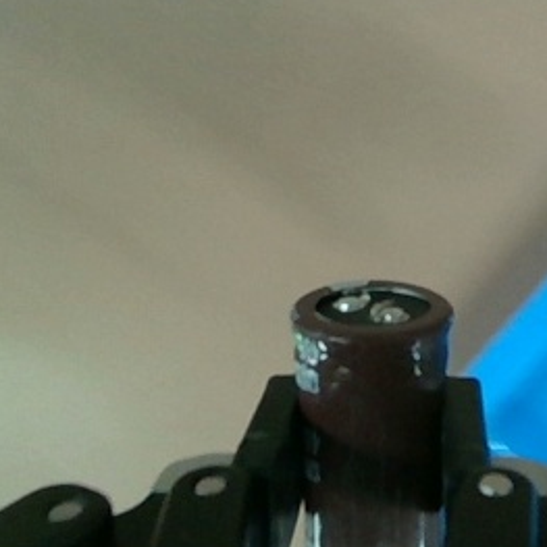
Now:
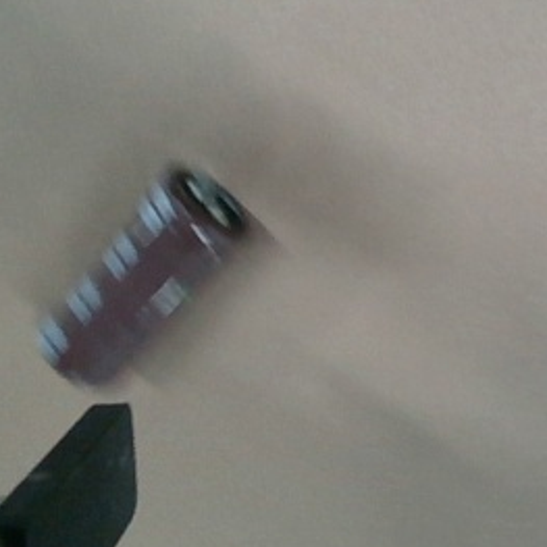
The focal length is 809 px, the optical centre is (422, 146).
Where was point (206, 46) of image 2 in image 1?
out of view
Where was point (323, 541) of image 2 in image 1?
[270, 217]
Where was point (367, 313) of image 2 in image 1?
[274, 20]
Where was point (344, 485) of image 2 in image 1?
[278, 169]
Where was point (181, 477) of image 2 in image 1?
[165, 166]
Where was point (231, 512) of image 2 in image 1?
[203, 194]
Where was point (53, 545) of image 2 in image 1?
on the gripper
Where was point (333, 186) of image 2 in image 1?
out of view
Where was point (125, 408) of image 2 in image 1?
on the gripper
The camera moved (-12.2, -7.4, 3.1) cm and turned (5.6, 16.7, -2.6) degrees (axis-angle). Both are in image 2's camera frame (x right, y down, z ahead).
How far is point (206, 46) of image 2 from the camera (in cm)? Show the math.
Same point in image 1: out of view, so can't triangulate
Estimated depth: about 23.3 cm
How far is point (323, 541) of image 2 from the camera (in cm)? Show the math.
Same point in image 1: (270, 217)
Lens distortion: small
Without the rotation = (270, 217) rotated by (-5.6, -16.7, 2.6) degrees = (-6, 297)
Parallax in x = -6 - 323 = -329 px
Pixels from centre = -6 - 422 = -428 px
Depth = (focal length * move right - pixels from centre * move ahead) / parallax = (809 * (-12.2) - (-428) * 3.1) / (-329) = (-9869.8 - (-1326.8)) / (-329) = -8543 / (-329) = 26.0 cm
